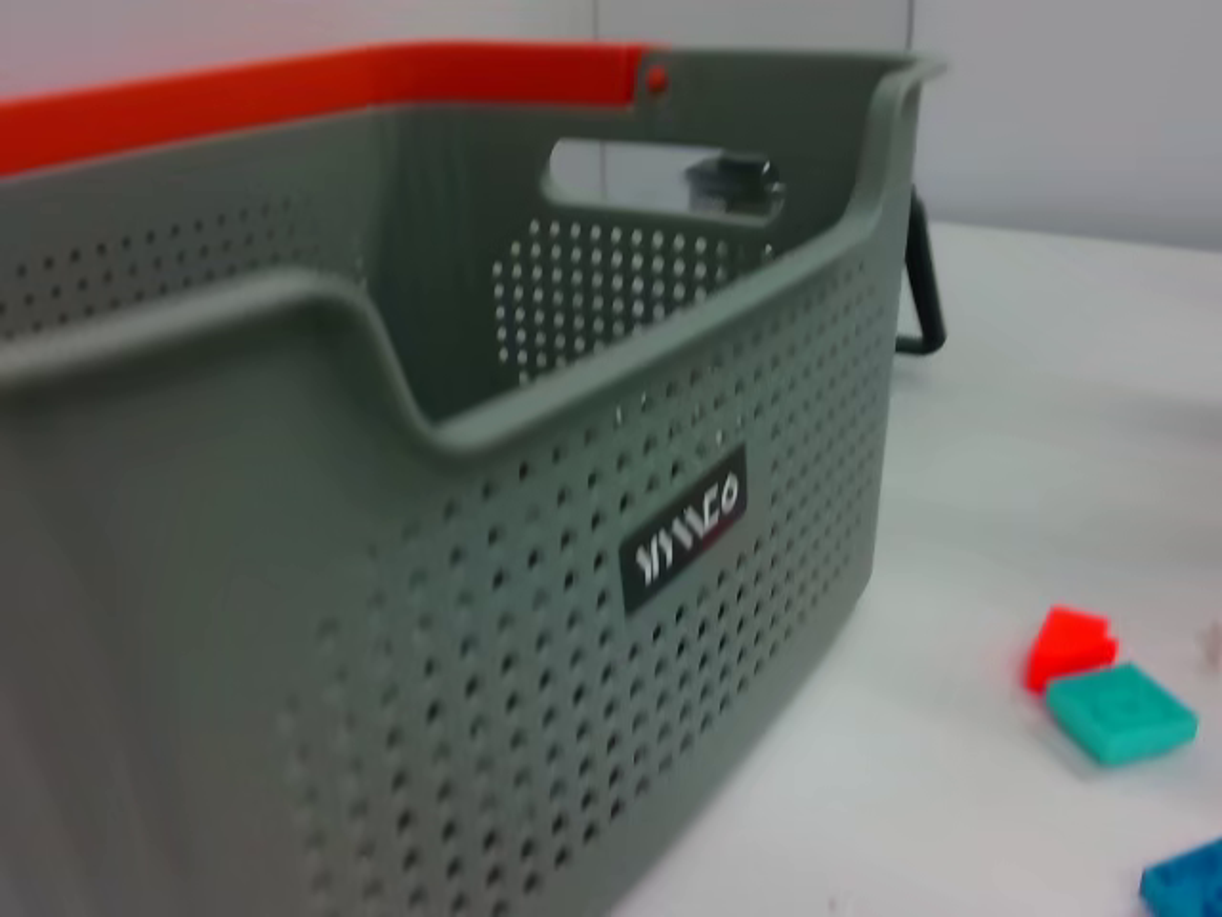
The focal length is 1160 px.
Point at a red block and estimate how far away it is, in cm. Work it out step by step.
Pixel: (1068, 648)
Edges: (1048, 612), (1075, 674)
Apparent size = sqrt((1075 - 1048)^2 + (674 - 612)^2) = 68 px
True size: about 2.4 cm
Distance from the camera = focal length * true size / apparent size = 1160 * 2.4 / 68 = 40.9 cm
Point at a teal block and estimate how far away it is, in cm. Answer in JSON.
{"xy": [1125, 713], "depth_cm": 35.9}
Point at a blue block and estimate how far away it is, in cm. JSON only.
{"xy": [1184, 885], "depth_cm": 29.6}
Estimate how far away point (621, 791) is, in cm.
28.7
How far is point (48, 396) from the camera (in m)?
0.15
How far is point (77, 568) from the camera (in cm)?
16.1
